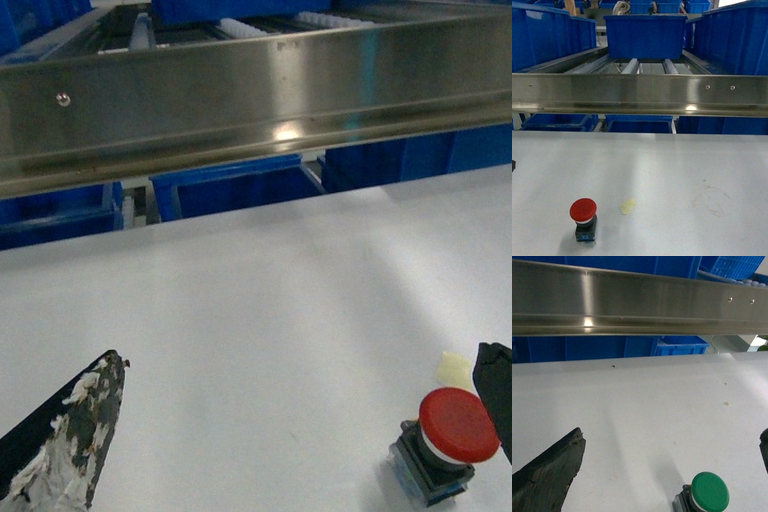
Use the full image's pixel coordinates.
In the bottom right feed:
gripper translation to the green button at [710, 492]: 4.3 cm to the right, 10.9 cm down, 4.5 cm forward
